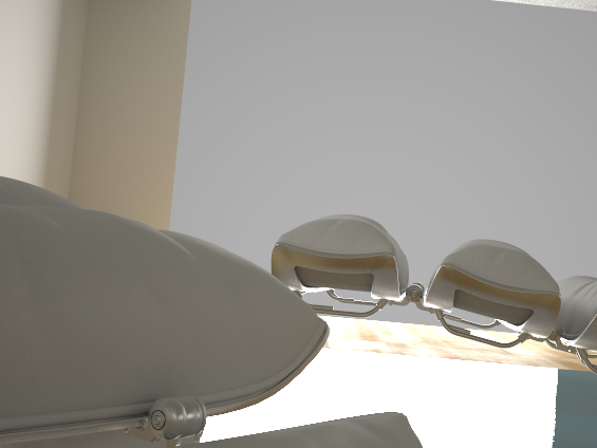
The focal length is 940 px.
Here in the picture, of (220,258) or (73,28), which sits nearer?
(220,258)

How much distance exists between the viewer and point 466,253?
92cm

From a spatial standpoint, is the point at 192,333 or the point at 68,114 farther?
the point at 68,114

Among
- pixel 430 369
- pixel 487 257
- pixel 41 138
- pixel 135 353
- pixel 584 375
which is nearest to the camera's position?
pixel 135 353

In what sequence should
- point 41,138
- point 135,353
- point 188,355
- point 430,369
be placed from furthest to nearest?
point 41,138
point 430,369
point 188,355
point 135,353

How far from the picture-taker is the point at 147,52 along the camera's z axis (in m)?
6.96

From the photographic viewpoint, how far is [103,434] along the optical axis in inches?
50.8

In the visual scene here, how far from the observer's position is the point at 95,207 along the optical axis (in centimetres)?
692

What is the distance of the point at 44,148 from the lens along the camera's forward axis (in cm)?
627

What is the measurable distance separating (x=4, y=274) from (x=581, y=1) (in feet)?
22.5

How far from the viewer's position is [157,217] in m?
6.91

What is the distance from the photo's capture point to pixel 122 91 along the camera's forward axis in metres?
6.96

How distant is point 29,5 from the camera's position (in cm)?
572

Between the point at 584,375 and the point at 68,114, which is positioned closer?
the point at 584,375

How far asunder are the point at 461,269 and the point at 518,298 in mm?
62

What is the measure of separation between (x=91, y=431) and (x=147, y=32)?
678 centimetres

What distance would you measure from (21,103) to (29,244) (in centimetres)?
558

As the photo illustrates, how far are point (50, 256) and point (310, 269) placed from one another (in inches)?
21.2

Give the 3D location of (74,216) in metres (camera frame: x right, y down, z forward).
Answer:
(-0.11, 0.00, 0.47)

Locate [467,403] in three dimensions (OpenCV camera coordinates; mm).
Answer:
(512, 543, 2797)

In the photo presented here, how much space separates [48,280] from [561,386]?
3.32m

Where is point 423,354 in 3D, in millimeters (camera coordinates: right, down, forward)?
(586, 613, 4356)

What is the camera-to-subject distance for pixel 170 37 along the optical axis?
696 centimetres
